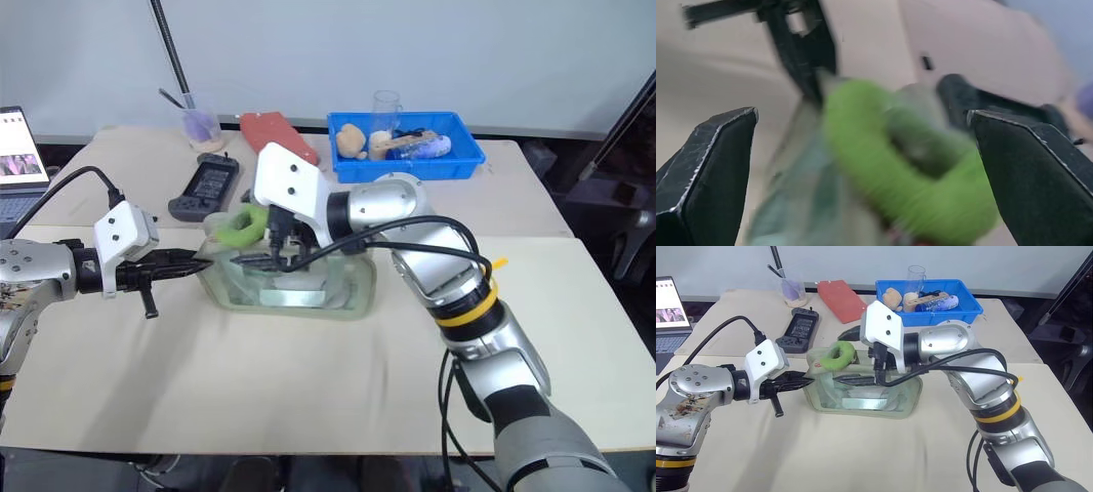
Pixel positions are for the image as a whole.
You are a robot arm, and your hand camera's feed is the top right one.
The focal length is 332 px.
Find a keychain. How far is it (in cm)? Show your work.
Location: (910, 173)
Edge pixels: (877, 210), (935, 121)
Apparent size = sqrt((935 - 877)^2 + (210 - 121)^2) = 106 px
Actual size: about 3.6 cm
Distance = focal length * actual size / apparent size = 332 * 3.6 / 106 = 11.3 cm
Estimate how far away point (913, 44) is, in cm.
49.9
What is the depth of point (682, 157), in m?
0.067
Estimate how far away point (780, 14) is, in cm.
18.2
